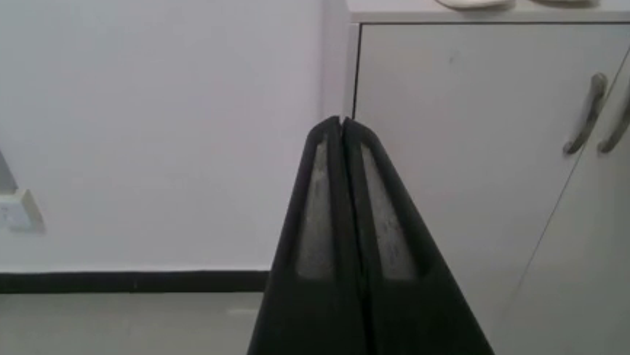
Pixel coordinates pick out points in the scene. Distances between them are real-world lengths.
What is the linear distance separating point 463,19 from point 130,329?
0.977 m

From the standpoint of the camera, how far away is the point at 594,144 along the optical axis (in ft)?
1.825

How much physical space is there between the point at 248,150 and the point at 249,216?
0.570 ft

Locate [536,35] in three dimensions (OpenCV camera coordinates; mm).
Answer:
(215, -139, 459)

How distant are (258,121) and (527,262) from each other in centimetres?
49.5

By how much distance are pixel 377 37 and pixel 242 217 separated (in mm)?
644

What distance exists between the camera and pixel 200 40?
755 millimetres

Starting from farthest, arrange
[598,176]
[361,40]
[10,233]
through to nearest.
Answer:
[10,233]
[598,176]
[361,40]

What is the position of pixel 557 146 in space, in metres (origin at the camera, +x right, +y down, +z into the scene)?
(0.281, -0.037, 0.553)

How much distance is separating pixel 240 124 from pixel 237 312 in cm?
48.5

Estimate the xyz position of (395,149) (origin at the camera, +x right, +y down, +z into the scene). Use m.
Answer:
(0.088, -0.032, 0.530)

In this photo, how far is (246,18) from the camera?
0.738 meters

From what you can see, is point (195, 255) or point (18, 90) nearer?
point (18, 90)

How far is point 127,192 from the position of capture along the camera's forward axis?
3.093 ft

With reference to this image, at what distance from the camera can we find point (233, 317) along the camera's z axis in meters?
1.105

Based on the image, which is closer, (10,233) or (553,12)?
(553,12)

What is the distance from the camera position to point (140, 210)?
97.7 cm

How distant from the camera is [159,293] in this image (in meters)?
1.131

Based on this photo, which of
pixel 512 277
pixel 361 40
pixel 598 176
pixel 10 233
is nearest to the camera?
pixel 361 40

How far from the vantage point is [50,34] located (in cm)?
72.9

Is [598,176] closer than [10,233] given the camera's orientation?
Yes

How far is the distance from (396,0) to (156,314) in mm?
928

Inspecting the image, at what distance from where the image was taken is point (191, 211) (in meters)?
0.989
